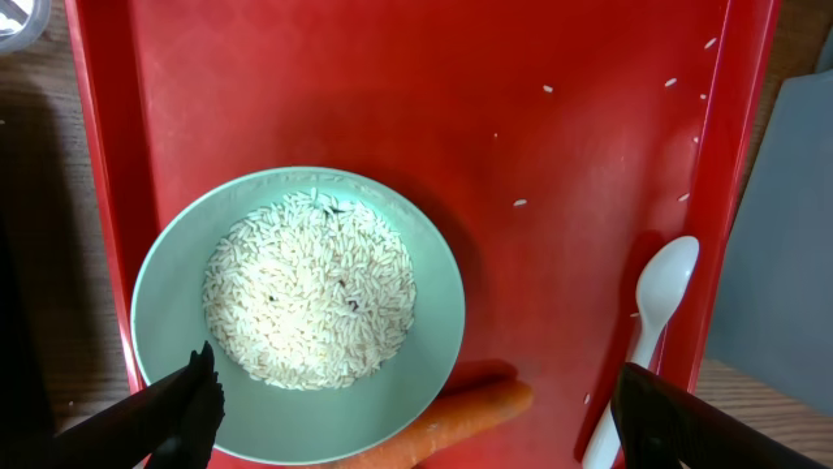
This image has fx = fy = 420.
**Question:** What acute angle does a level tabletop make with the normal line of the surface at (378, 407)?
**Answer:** roughly 17°

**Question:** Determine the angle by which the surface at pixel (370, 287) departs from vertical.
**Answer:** roughly 77°

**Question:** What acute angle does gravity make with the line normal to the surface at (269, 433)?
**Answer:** roughly 75°

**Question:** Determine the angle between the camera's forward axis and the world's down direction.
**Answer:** roughly 19°

